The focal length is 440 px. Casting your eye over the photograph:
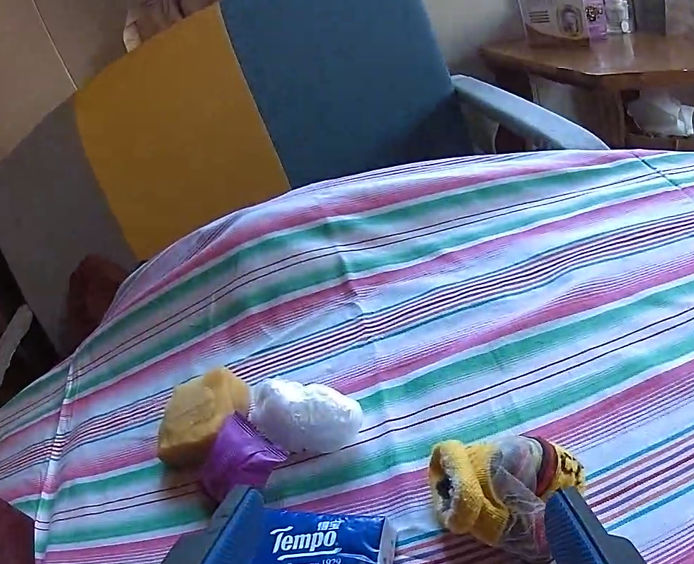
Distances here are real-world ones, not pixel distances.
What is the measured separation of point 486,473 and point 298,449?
12.6 cm

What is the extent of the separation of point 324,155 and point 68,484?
70.5cm

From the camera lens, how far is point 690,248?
267mm

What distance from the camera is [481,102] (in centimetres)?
69.8

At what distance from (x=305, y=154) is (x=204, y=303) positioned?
1.714 feet

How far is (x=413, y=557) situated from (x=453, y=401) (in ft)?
0.315

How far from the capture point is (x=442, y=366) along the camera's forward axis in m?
0.267

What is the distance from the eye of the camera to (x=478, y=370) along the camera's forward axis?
0.833 ft

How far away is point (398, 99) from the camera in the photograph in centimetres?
80.4

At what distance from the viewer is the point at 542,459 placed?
14.6 centimetres

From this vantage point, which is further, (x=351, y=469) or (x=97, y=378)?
(x=97, y=378)

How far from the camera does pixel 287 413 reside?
240 millimetres

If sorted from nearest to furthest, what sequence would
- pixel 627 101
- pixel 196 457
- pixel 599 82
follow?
1. pixel 196 457
2. pixel 599 82
3. pixel 627 101

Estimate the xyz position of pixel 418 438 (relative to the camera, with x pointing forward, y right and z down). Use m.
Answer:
(0.233, 0.040, 0.088)

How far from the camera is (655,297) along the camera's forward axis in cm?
24.5

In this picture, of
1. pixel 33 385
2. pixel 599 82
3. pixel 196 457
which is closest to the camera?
pixel 196 457

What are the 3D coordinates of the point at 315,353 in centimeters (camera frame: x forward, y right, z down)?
(31.8, -2.3, 5.2)

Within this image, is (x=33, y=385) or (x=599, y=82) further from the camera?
(x=599, y=82)

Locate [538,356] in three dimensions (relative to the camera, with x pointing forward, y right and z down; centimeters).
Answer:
(24.6, 11.6, 4.3)

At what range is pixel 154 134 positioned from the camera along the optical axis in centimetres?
80.1

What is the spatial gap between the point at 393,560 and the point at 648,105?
3.036 ft

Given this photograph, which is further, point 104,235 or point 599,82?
point 104,235

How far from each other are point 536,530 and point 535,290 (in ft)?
0.616
